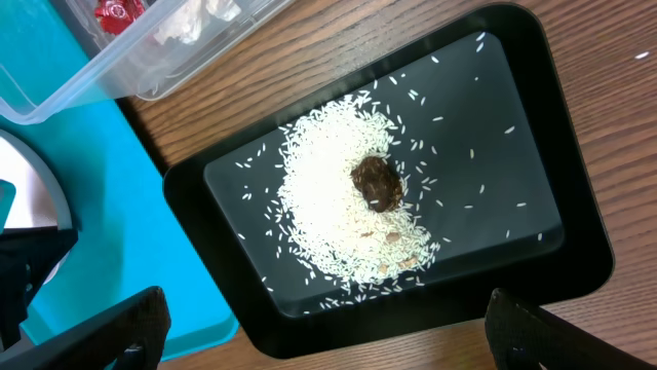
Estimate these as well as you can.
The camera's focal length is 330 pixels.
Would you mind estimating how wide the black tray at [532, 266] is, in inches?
Around 10.6 in
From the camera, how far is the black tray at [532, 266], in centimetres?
Around 24.4 cm
